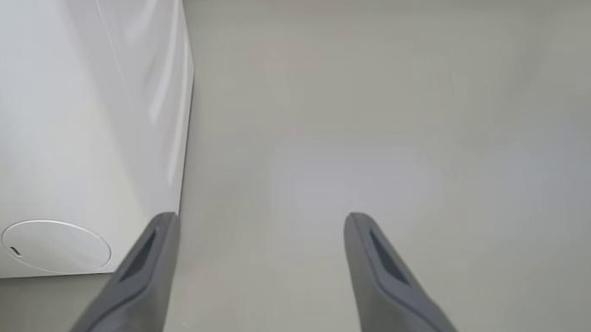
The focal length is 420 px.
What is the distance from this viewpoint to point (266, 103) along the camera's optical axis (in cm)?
67.6

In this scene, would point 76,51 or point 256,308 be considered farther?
point 256,308

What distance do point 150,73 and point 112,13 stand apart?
0.110 m

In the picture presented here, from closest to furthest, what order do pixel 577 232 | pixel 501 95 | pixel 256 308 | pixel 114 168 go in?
pixel 114 168 < pixel 256 308 < pixel 577 232 < pixel 501 95

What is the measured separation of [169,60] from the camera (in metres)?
0.493

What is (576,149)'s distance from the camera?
24.28 inches

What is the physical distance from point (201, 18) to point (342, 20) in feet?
0.951

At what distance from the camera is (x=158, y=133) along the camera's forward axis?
1.377 ft

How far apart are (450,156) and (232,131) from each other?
1.016 feet

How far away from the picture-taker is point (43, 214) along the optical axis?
14.03 inches

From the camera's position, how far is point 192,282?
1.520ft

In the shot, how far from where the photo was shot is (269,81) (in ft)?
2.345

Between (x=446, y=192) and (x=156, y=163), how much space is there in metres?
0.362

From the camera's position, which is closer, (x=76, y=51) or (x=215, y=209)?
(x=76, y=51)

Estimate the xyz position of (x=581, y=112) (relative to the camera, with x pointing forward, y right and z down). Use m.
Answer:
(0.667, 0.420, -0.079)

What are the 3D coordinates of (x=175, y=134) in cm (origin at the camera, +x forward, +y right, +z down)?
(50.8, -14.9, -3.9)

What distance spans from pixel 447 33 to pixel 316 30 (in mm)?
243

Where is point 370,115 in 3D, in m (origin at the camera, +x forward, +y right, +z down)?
(0.663, 0.111, -0.078)

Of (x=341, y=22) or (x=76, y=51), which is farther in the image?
(x=341, y=22)

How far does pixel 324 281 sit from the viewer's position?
470 mm

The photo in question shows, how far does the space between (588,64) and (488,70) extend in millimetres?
170

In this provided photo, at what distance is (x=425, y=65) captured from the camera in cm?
75.0

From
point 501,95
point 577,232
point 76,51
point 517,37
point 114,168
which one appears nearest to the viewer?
point 76,51
